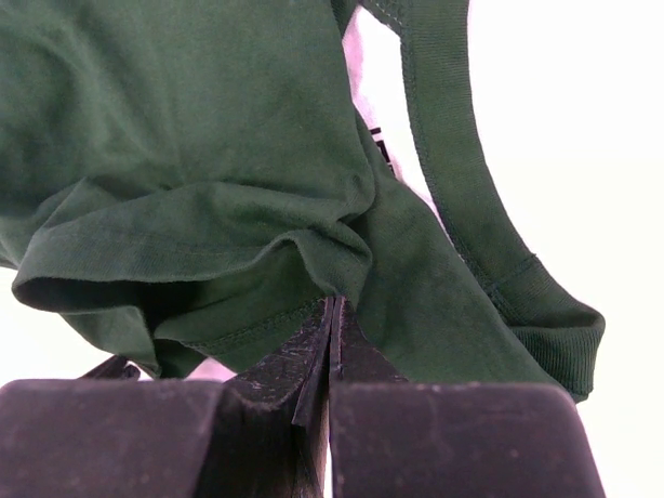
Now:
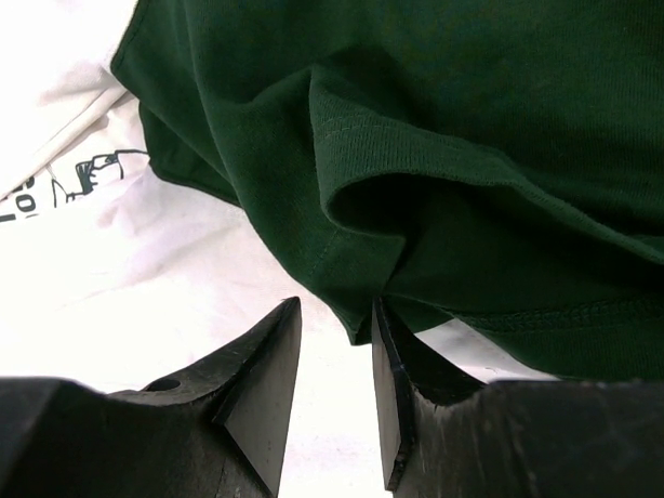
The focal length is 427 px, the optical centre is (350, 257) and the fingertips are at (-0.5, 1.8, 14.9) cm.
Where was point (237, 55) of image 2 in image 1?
[11, 167]
